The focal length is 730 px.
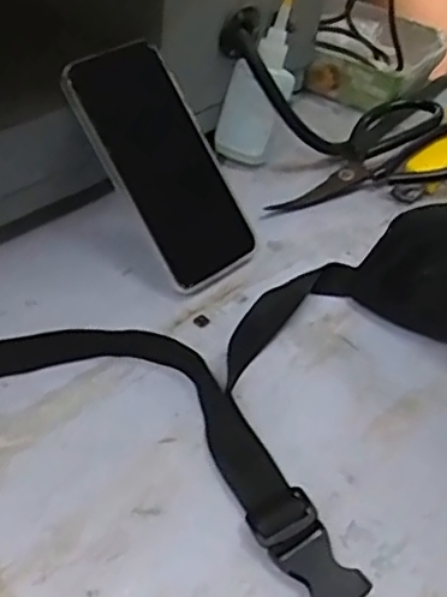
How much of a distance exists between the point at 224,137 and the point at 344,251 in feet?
0.47

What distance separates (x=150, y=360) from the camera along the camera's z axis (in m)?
0.43

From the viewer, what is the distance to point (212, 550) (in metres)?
0.35

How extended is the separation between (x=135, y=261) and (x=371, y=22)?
45.7cm

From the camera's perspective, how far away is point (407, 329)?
18.62 inches

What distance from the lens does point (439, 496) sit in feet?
1.27

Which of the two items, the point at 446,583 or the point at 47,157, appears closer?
the point at 446,583

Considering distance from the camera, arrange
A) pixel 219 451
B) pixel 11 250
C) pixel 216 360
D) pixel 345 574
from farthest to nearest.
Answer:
pixel 11 250 > pixel 216 360 > pixel 219 451 > pixel 345 574

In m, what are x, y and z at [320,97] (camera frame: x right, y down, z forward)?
(0.094, -0.196, 0.712)

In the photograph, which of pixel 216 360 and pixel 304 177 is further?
pixel 304 177

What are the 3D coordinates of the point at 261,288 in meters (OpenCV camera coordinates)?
(0.025, -0.007, 0.488)

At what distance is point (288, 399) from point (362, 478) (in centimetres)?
6.0

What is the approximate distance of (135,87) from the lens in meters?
0.47

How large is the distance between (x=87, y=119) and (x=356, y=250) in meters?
0.21

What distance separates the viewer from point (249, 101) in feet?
1.89

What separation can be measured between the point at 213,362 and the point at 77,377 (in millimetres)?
81

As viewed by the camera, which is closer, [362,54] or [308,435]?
[308,435]

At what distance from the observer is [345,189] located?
577 mm

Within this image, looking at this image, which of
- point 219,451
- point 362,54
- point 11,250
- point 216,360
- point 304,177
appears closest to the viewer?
point 219,451

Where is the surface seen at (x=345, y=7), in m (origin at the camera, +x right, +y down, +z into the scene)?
(0.130, -0.310, 0.775)

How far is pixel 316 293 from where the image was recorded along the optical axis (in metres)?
0.49

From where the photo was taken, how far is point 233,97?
58.2 cm

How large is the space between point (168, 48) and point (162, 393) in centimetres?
24.4
